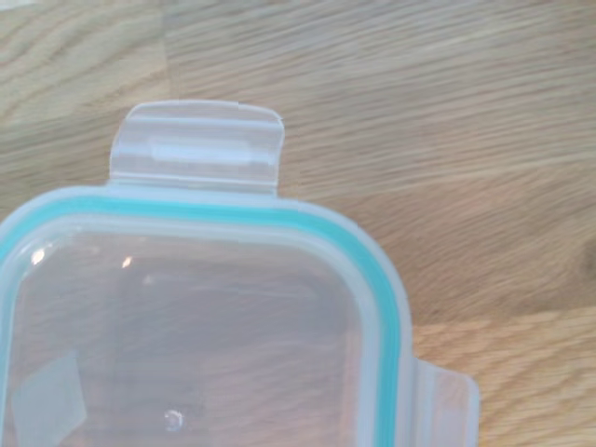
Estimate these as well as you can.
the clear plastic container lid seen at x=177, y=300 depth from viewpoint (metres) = 0.217
